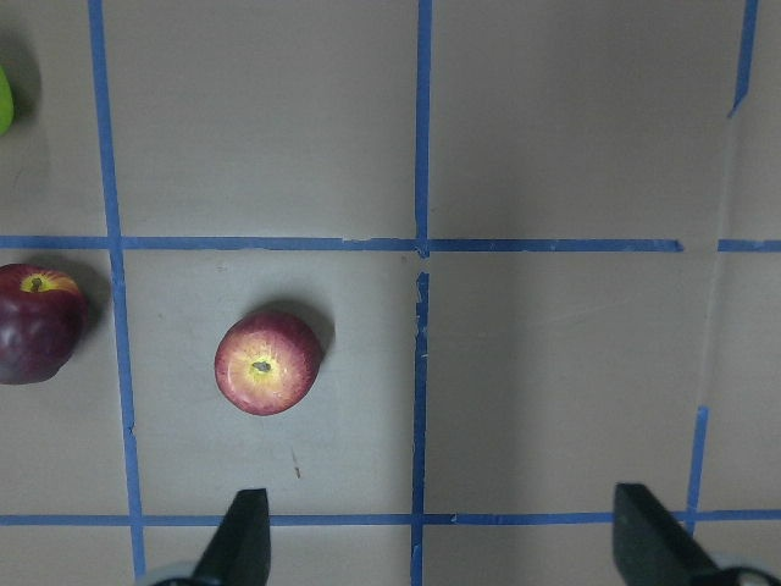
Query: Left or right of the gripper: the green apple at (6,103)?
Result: left
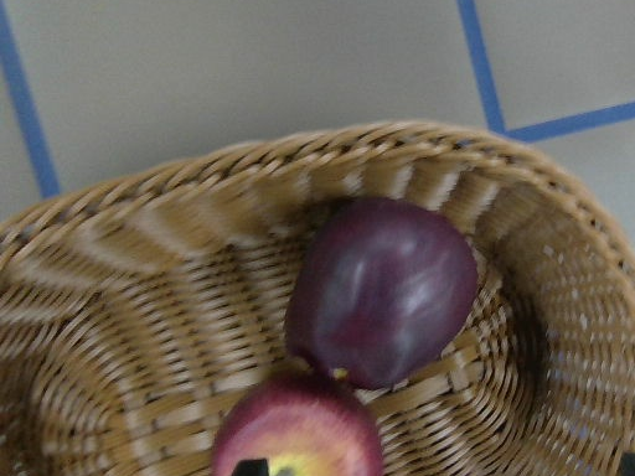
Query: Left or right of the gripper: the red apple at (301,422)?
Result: left
